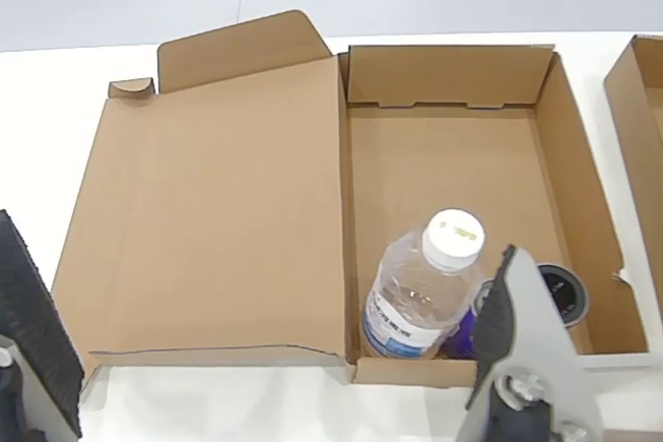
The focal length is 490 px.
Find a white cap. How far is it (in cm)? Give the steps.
Pixel: (455, 237)
Opposite edges: (437, 268), (468, 212)
Apparent size = sqrt((468 - 437)**2 + (268 - 212)**2) = 64 px
Actual size ~ 3.5 cm
Depth = focal length * actual size / apparent size = 490 * 3.5 / 64 = 26.8 cm
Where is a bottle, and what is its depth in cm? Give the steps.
Pixel: (427, 277)
Opposite edges: (382, 260), (466, 309)
Apparent size = sqrt((466 - 382)**2 + (309 - 260)**2) = 97 px
Actual size ~ 6.0 cm
Depth = focal length * actual size / apparent size = 490 * 6.0 / 97 = 30.3 cm
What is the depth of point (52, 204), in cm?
50.5
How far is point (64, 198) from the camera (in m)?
0.507
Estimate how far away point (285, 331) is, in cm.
36.7
